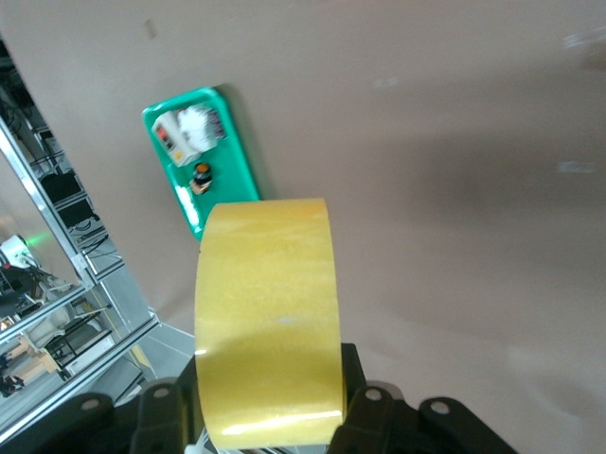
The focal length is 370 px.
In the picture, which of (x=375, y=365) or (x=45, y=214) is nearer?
(x=375, y=365)

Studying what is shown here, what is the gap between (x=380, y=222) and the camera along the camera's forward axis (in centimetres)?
60.0

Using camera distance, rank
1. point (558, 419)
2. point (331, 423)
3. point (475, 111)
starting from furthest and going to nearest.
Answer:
point (558, 419) → point (475, 111) → point (331, 423)

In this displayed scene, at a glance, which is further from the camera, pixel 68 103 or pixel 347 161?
pixel 68 103

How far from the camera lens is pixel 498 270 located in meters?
0.519

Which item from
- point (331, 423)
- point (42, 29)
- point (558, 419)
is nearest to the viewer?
point (331, 423)

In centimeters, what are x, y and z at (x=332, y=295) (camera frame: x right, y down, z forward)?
(0.9, 2.2, 12.1)

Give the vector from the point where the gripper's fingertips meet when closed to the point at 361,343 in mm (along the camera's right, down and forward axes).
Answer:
(130, 187, 619)

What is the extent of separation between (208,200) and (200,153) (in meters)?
0.132

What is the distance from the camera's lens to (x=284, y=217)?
140mm

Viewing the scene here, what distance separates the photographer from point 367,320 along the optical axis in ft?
2.405

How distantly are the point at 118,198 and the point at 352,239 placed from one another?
32.87 inches

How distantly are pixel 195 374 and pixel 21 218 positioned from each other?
8.066ft

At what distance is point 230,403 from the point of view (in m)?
0.118

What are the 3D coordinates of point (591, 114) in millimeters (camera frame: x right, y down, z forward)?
(296, -118, 376)

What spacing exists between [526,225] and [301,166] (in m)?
0.355

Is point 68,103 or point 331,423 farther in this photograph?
point 68,103

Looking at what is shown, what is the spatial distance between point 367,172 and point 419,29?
20.7 cm

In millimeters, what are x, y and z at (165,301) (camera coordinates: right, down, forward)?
(-510, 265, 1328)

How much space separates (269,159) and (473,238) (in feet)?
1.224

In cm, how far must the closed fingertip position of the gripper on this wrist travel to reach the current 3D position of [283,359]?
5.0

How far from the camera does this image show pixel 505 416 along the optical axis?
64.3cm

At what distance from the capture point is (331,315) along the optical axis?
11.9 cm

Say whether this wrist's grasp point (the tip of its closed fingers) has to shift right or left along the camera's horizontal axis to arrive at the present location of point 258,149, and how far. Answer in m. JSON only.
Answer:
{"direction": "left", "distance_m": 0.076}

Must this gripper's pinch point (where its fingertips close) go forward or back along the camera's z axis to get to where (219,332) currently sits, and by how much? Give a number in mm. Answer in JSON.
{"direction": "back", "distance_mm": 44}

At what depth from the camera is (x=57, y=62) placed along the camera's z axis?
0.956m

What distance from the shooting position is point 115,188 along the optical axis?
1.125m
